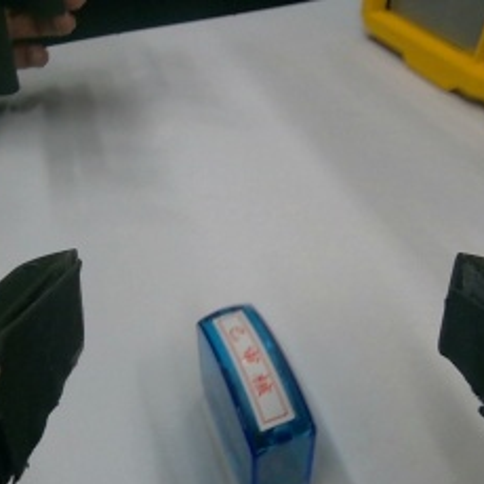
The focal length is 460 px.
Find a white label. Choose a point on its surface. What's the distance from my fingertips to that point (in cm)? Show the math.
Where the fingertips would meet: at (252, 278), depth ≈ 11.2 cm
White label: at (264, 388), depth ≈ 12.6 cm
Ahead = object depth − fingertip depth = 12.6 − 11.2 = 1.4 cm
Right of the fingertips ≈ 0.4 cm
Down from the fingertips ≈ 3.1 cm
Straight-line distance = √(ahead² + right² + down²) = √(1.4² + 0.4² + 3.1²) = 3.4 cm
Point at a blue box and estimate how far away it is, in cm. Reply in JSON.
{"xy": [264, 426], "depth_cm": 12.1}
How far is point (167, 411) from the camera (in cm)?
18.4
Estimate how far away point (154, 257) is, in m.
0.24
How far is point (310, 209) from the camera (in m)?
0.26
